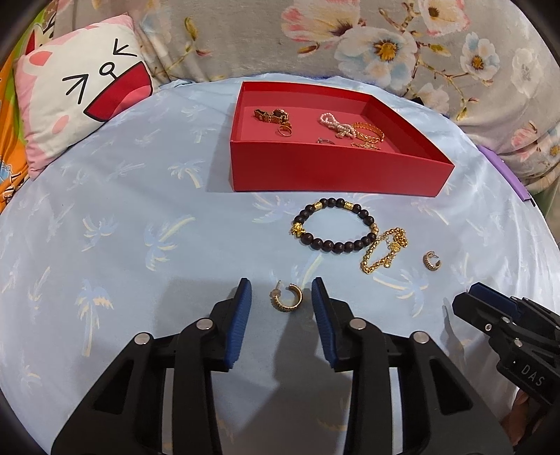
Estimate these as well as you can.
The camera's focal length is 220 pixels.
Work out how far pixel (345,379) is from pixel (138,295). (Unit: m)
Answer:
0.138m
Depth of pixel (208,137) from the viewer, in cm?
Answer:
25.4cm
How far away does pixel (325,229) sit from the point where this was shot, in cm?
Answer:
16.6cm
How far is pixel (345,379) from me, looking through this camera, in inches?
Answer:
3.7in
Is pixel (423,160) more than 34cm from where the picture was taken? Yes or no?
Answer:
No
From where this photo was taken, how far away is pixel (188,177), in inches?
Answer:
7.7in
